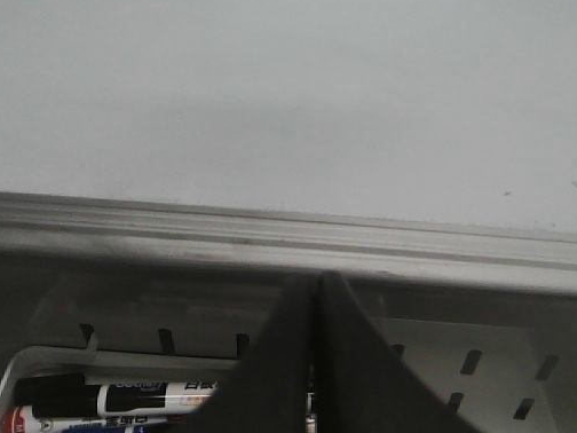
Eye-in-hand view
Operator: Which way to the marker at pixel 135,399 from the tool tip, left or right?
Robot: left
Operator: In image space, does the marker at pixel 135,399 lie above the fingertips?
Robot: no
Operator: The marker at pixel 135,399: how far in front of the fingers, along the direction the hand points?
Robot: 8.7 centimeters
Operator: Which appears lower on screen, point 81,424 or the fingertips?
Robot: point 81,424
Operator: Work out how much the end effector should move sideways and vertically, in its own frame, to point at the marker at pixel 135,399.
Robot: 7.5 centimeters to the left, then 10.2 centimeters down
